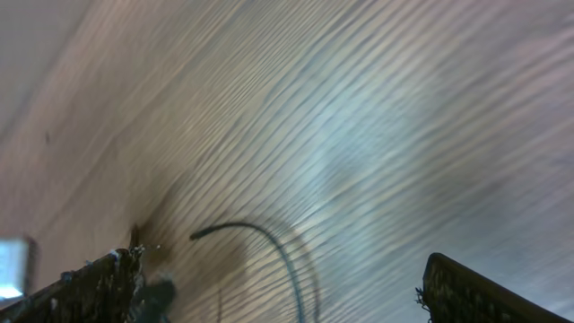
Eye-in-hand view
### Checking: how far is the spot at 392,15 from my camera right now (millimetres)? Use a full sentence.
The picture puts the spot at 392,15 at a depth of 250 mm.

### Am I right that the spot at 213,153 is closer to the camera than the spot at 526,239, or not? Reply YES or NO.
NO

### Work out how far the spot at 396,196 is from the camera's viewpoint. Use millimetres. Use a full sentence.
The spot at 396,196 has a depth from the camera of 253 mm.

